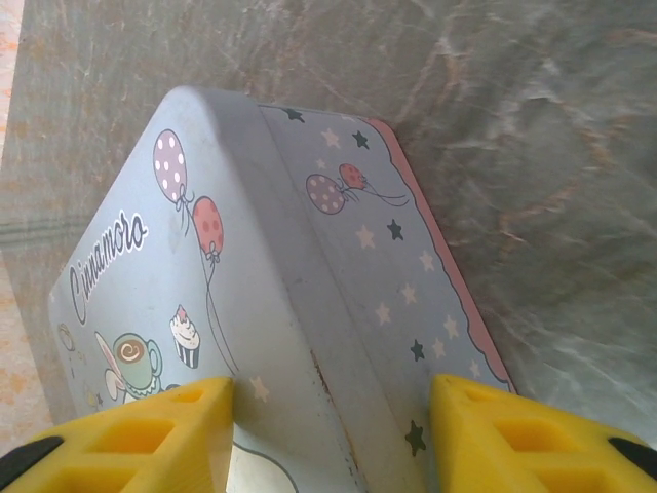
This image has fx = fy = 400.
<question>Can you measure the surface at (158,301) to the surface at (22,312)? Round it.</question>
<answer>0.68 m</answer>
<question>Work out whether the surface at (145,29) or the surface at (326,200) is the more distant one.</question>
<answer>The surface at (145,29)</answer>
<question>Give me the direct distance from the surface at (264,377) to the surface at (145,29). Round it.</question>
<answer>0.24 m</answer>
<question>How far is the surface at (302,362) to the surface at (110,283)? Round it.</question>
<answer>0.09 m</answer>
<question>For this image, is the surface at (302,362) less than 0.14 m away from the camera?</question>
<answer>Yes</answer>
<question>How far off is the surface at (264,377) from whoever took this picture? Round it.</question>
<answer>0.08 m</answer>
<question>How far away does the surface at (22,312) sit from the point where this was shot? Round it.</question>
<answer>0.63 m</answer>
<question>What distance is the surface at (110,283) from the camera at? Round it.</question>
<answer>0.13 m</answer>
